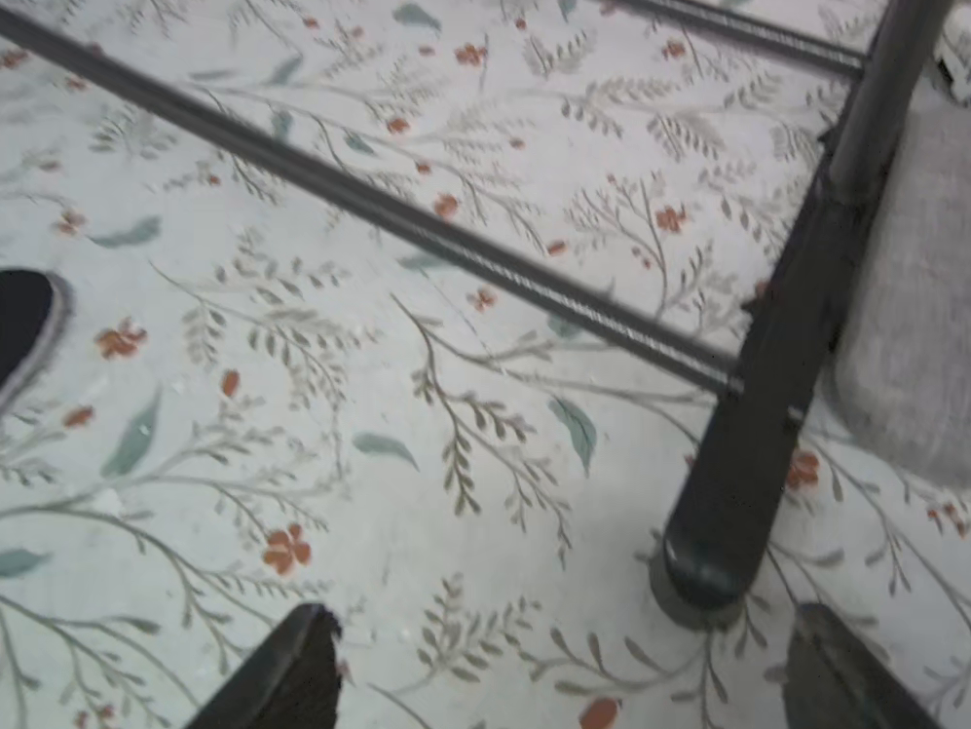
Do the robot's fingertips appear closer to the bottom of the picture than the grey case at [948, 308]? yes
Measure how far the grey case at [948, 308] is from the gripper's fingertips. about 17.4 centimeters
